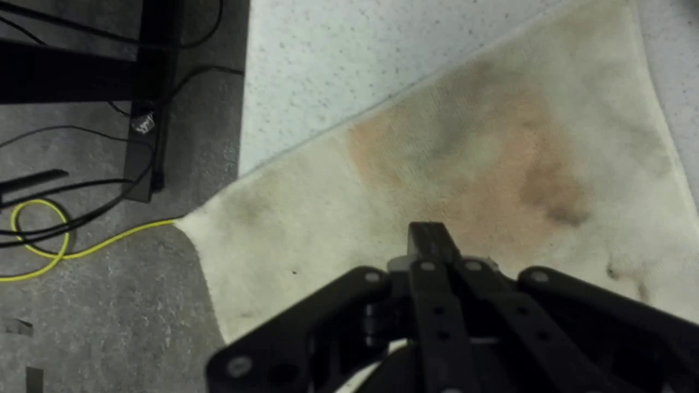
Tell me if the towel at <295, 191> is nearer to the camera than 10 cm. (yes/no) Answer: no
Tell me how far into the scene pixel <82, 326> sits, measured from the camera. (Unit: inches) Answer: It's about 47 in away.
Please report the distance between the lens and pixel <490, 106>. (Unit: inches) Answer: It's roughly 9 in from the lens.
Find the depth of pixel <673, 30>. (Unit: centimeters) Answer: Depth: 22 cm.
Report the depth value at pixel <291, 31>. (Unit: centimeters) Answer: Approximately 20 cm.
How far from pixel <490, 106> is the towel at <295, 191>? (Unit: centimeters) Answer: ~12 cm
